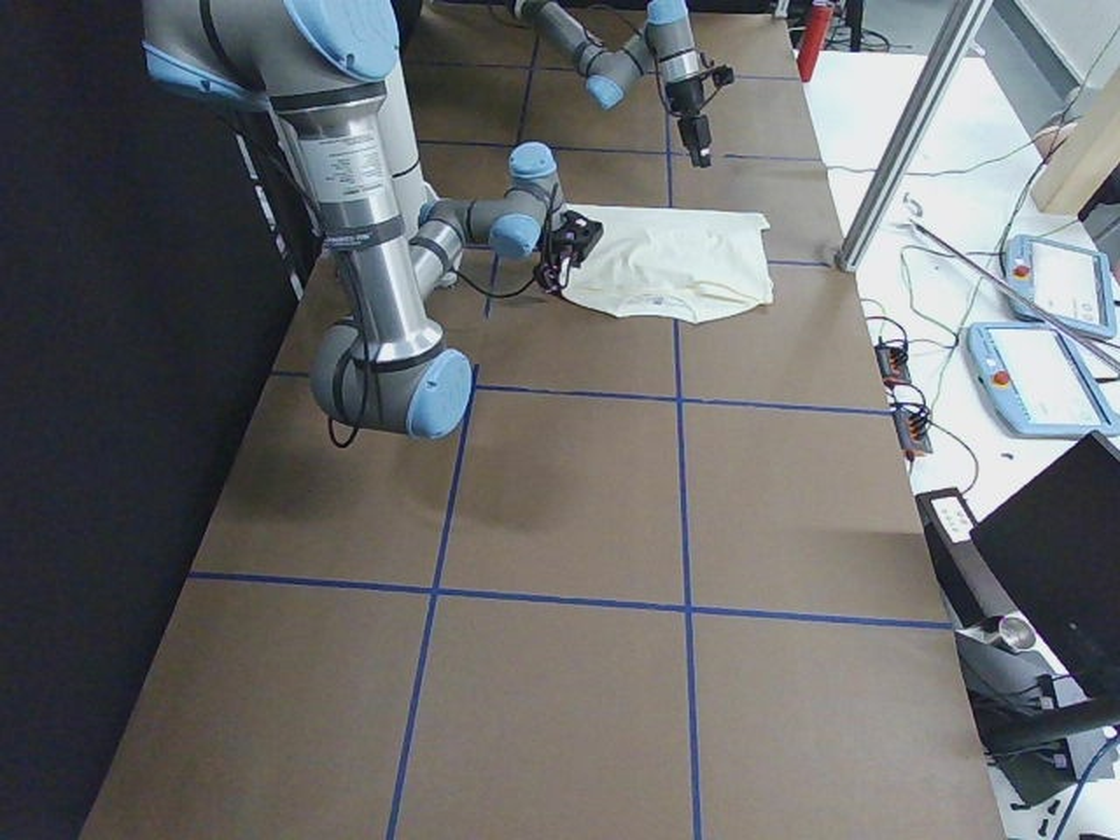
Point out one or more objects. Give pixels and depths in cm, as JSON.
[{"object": "black monitor", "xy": [1056, 541], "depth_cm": 86.1}, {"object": "aluminium frame post", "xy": [938, 76], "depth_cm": 107.3}, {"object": "long reacher grabber tool", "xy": [1073, 333], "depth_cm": 142.8}, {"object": "red cylinder", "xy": [818, 27], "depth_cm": 195.8}, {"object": "silver metal cup", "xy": [1015, 632], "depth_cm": 106.2}]
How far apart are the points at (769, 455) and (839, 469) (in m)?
0.123
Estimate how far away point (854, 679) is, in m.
0.948
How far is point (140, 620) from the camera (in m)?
1.002
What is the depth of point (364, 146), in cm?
66.5
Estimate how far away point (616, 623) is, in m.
0.992
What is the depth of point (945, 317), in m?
1.501
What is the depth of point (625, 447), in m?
1.175
